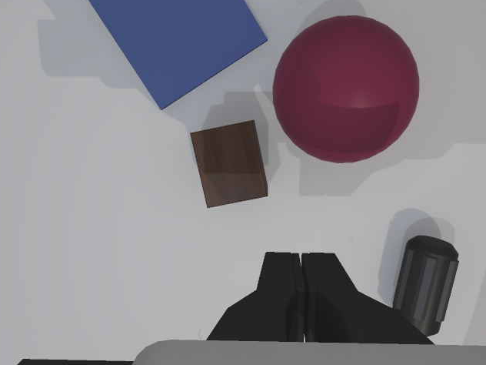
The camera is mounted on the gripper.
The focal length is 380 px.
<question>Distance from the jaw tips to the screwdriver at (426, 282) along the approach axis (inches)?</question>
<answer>roughly 1.5 inches</answer>
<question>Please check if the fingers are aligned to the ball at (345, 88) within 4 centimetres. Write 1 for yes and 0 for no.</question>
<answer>0</answer>
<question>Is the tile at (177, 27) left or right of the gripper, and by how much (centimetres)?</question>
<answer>5.3 centimetres left</answer>
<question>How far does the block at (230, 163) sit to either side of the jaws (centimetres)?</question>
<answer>2.7 centimetres left</answer>
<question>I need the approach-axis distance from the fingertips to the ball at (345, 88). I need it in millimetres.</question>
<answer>roughly 7 millimetres</answer>
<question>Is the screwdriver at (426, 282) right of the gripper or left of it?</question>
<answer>right</answer>
